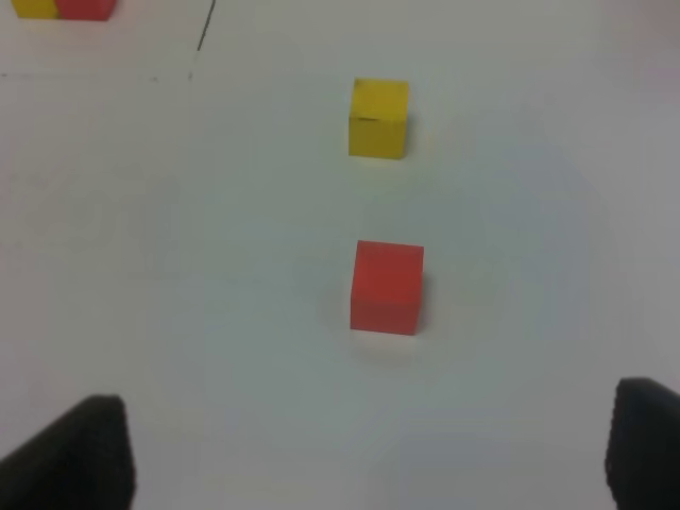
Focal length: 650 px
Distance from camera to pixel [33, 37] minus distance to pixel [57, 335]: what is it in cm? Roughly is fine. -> 17 cm
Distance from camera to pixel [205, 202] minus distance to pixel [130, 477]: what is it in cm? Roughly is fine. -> 34 cm
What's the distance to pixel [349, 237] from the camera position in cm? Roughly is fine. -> 44 cm
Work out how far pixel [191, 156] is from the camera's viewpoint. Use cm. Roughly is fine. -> 48 cm
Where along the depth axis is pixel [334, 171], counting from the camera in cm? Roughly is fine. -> 48 cm
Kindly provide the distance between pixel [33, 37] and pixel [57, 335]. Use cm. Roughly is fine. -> 31 cm
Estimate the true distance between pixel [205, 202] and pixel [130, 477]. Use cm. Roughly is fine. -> 35 cm
